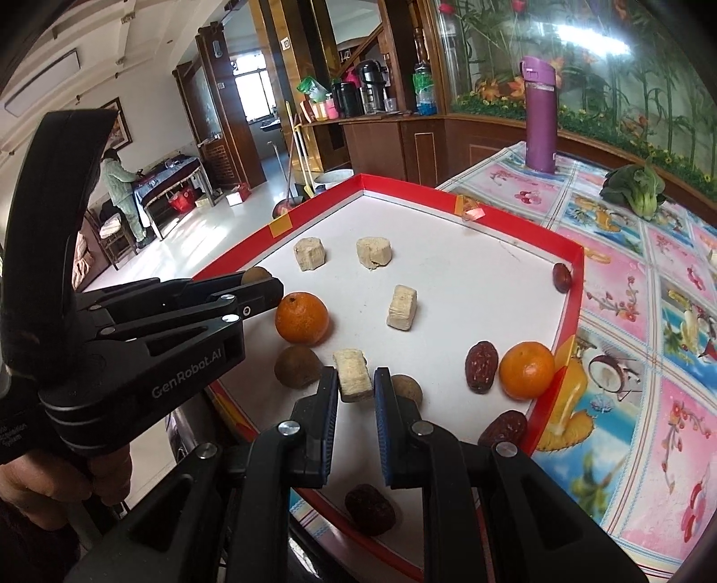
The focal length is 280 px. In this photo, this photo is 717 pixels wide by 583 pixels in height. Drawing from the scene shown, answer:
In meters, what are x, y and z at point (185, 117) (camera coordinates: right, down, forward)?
(-2.827, -3.086, 3.149)

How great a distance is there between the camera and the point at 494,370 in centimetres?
13.4

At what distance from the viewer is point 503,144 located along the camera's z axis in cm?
102.0

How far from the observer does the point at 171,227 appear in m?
2.98

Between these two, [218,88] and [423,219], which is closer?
[423,219]

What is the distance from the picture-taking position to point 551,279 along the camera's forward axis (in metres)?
0.19

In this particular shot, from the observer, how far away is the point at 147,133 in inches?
109.08

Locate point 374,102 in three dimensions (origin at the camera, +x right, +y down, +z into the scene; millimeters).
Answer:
(121, -1257, 1396)

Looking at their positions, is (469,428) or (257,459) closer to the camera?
(257,459)

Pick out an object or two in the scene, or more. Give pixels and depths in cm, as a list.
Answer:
- pale beige cob chunk (353, 375): 11.8 cm

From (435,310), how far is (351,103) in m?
1.66

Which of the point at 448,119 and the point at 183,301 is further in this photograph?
the point at 448,119

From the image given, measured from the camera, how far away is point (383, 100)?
4.476 feet

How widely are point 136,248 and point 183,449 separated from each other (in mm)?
3856

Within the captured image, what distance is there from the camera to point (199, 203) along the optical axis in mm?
3215

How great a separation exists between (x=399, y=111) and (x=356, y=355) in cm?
161.5

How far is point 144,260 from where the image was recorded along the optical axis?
2.44m

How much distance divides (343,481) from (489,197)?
0.35 meters
